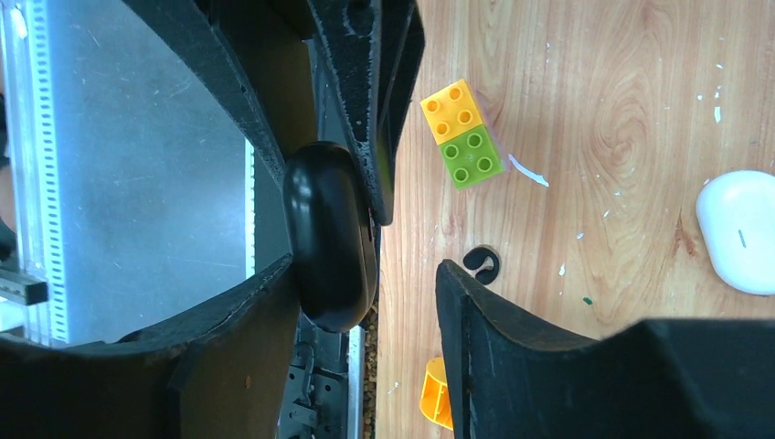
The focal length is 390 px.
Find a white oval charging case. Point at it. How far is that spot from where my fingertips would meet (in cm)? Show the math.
Where the fingertips would meet: at (367, 264), depth ≈ 14.9 cm
White oval charging case: at (736, 201), depth ≈ 20.5 cm
Ahead = object depth − fingertip depth = 20.5 − 14.9 = 5.6 cm
Right of the fingertips ≈ 19.2 cm
Down from the fingertips ≈ -2.6 cm
Distance = √(ahead² + right² + down²) = √(5.6² + 19.2² + (-2.6)²) = 20.2 cm
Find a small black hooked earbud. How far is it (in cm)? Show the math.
Pixel: (474, 260)
Edges: (470, 251), (496, 276)
Size in the image = √((496 − 470)² + (276 − 251)²) = 36 px
Physical size ≈ 2.6 cm
Depth = focal length × physical size ÷ size in the image = 390 × 2.6 ÷ 36 = 28.2 cm
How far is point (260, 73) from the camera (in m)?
0.123
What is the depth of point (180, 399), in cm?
6.1
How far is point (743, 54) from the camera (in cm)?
21.5
